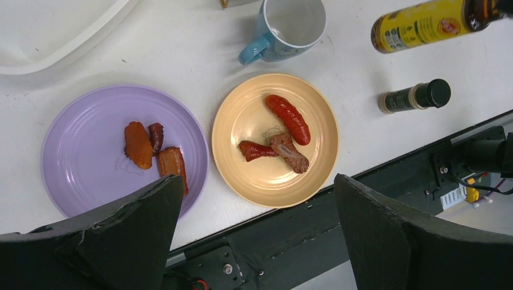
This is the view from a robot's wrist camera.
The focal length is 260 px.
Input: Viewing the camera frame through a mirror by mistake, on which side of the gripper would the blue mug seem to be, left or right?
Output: left
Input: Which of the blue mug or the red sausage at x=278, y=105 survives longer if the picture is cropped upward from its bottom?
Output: the blue mug
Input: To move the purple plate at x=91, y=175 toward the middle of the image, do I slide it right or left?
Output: right
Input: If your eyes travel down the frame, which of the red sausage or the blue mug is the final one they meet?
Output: the red sausage
